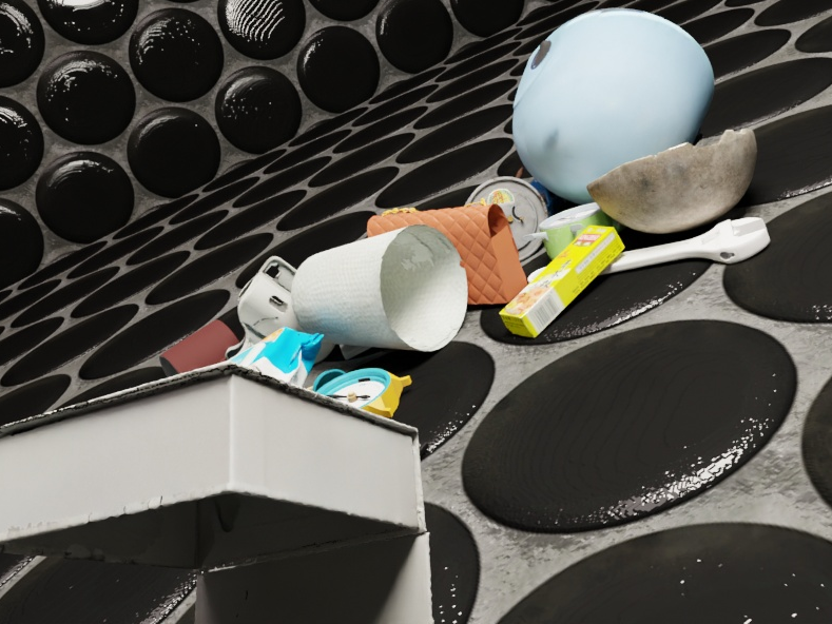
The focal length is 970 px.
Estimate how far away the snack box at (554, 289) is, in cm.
98.5
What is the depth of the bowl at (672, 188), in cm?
100.4
